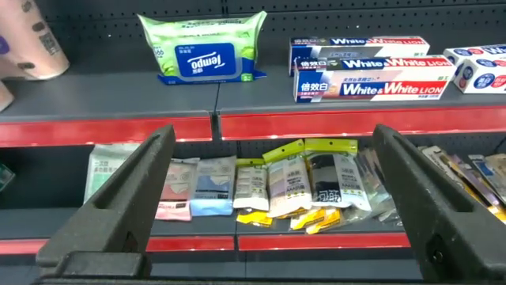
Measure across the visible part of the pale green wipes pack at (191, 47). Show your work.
Real size ≈ 16.5 cm
Edges: (153, 49), (257, 46)
Size in pixels = √((257 - 153)² + (49 - 46)²) = 104 px
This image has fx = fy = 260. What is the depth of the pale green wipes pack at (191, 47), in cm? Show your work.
Depth = focal length · real size / size in pixels = 260 · 16.5 / 104 = 41.2 cm
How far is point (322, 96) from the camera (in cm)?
38.5
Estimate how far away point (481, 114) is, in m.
0.392
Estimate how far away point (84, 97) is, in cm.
43.7
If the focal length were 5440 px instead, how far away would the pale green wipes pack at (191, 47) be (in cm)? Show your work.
Depth = focal length · real size / size in pixels = 5440 · 16.5 / 104 = 863.1 cm
